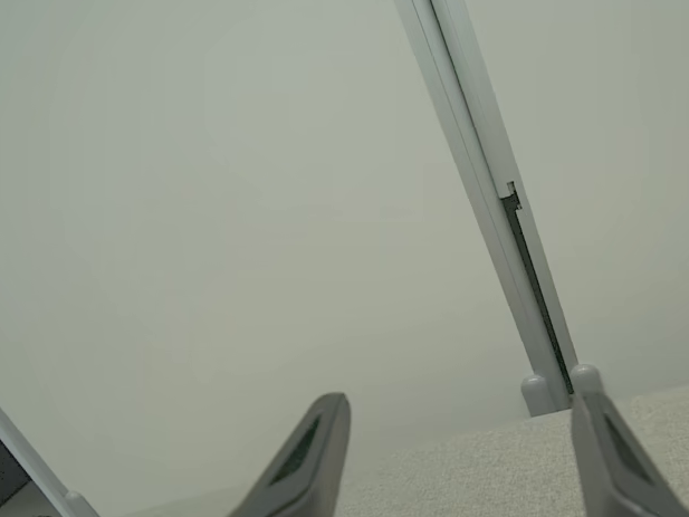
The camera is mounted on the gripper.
Looking at this photo, would you say the point at (657, 197) is nearer to the camera than the point at (189, 96)? Write 1 for yes and 0 for no.
1
Looking at this photo, would you say the point at (121, 182) is nearer to the camera than the point at (562, 202)? Write 1 for yes and 0 for no.
0
Looking at this photo, would you say the point at (228, 408) is nearer to the camera than the point at (489, 424)? Write 1 for yes and 0 for no.
0
What is the depth value of the point at (446, 231)? Use metres.
Approximately 0.708 m.
Straight-line distance, the point at (228, 408) to the point at (562, 202)? Use metres.
Approximately 0.612 m.
How far from the point at (489, 424) is the point at (657, 197)? Use metres.
Approximately 0.383 m.
